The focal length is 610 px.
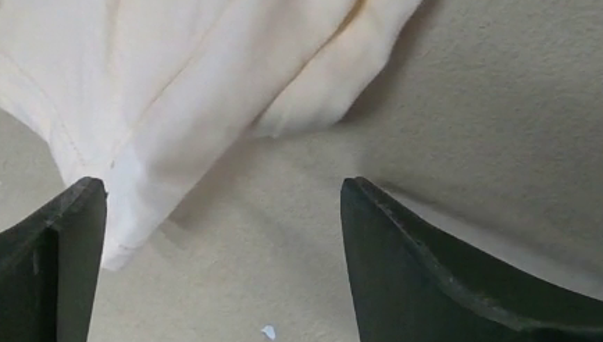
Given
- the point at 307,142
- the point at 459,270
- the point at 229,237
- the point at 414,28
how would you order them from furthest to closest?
1. the point at 229,237
2. the point at 307,142
3. the point at 414,28
4. the point at 459,270

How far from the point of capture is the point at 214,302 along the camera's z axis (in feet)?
0.70

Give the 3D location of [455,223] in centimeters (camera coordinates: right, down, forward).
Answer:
(3.8, 1.3, 15.8)

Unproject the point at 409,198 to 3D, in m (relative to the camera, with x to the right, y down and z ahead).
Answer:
(0.027, 0.007, 0.160)

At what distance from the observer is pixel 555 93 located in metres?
0.13

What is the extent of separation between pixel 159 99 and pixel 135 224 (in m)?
0.04

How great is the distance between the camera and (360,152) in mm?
158

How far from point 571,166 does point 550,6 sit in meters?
0.04

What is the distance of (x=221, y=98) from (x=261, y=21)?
0.02 m

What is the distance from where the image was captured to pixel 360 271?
5.23 inches

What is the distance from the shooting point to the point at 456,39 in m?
0.13

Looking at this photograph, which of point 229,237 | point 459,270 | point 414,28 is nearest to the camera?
point 459,270

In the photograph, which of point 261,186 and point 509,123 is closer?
point 509,123

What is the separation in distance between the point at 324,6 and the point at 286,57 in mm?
15

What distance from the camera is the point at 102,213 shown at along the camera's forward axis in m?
0.14

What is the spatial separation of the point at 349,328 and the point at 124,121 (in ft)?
0.30

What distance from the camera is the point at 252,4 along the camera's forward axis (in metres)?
0.14

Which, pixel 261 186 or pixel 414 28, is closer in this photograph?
pixel 414 28

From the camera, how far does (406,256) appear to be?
0.10m

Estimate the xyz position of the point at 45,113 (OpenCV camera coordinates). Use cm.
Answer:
(-8.6, -1.9, 19.4)

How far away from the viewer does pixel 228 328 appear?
0.713 feet

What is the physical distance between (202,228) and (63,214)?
3.45 inches

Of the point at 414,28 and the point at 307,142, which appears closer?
the point at 414,28
